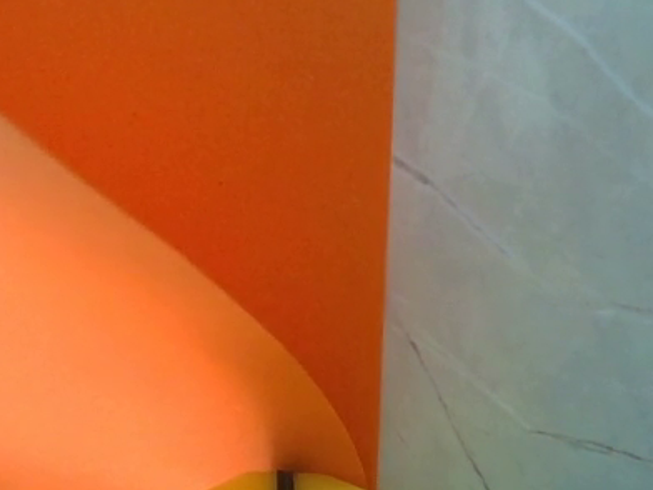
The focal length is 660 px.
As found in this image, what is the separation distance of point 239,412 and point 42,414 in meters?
0.038

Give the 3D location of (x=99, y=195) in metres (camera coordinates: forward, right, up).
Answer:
(0.085, -0.030, 0.007)

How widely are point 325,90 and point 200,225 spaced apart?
23 millimetres

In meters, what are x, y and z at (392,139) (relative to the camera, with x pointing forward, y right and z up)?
(0.071, 0.007, 0.011)

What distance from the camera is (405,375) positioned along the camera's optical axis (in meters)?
0.079

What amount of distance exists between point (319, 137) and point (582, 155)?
0.088ft

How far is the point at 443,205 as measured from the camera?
2.79 inches

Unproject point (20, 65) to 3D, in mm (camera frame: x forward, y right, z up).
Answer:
(83, -40, 23)

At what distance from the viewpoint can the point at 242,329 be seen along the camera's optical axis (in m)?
0.084

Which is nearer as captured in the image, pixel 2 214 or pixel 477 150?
pixel 477 150

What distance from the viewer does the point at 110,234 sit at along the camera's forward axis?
0.086 meters

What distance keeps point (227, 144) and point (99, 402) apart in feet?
0.159

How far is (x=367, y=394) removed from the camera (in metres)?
0.082

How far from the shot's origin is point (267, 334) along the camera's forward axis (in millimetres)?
83

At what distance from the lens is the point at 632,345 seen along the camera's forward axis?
68mm

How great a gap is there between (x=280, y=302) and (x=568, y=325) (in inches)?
1.29

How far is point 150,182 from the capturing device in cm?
8.2

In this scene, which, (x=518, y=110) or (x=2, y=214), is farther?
(x=2, y=214)

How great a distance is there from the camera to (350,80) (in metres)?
0.070

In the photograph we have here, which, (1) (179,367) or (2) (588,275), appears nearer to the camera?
(2) (588,275)
